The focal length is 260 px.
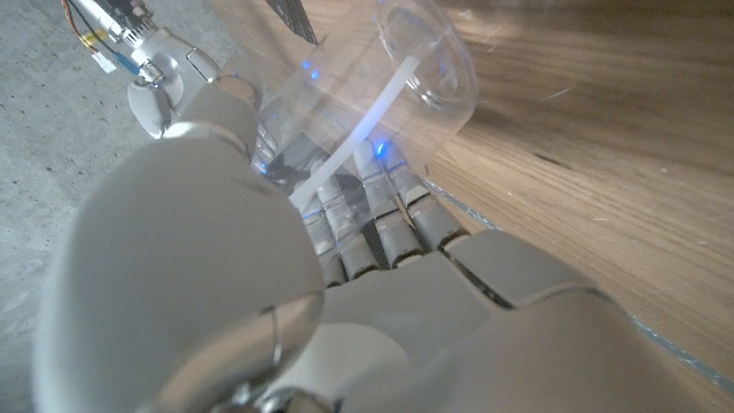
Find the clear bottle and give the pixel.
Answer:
(379, 69)

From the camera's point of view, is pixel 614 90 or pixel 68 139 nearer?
pixel 614 90

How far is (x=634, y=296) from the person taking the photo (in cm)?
19.0

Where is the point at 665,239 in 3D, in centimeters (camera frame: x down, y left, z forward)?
(1.3, -16.6, 14.0)

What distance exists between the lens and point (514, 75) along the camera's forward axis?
14.3 cm

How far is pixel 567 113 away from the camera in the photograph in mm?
135

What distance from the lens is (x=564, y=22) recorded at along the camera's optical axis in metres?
0.109

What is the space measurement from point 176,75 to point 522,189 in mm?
436

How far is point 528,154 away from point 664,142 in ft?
0.222

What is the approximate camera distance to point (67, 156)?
0.685 meters

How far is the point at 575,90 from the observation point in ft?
0.408

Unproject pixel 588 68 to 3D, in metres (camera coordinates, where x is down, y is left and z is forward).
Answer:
(-0.058, -0.100, 0.113)

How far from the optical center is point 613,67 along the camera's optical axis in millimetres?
107

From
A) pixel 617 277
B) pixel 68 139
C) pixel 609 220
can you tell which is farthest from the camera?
pixel 68 139

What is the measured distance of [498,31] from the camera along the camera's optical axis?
13.4 centimetres

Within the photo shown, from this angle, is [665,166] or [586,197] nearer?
[665,166]

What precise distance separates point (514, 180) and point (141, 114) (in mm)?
441

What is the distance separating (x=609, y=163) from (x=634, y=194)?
2.1cm
